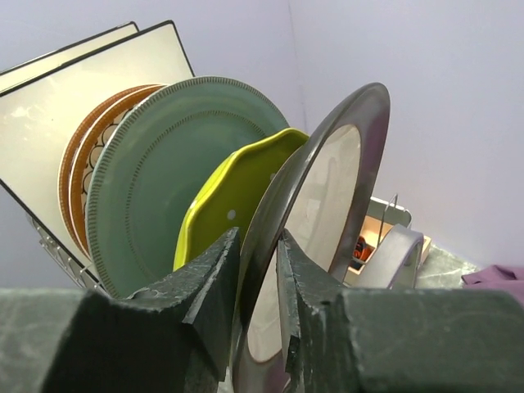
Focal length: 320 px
**right of the claw: the lime-yellow plate at pixel (226,202)?
A. No
B. Yes**
A

**Whether the teal plate at pixel (160,155) is to the gripper's right.
A. Yes
B. No**
B

**Along the gripper's forward direction, how far do the fingertips have left to the lime-yellow plate at pixel (226,202)?
A. 4.7 cm
B. 2.6 cm**
A

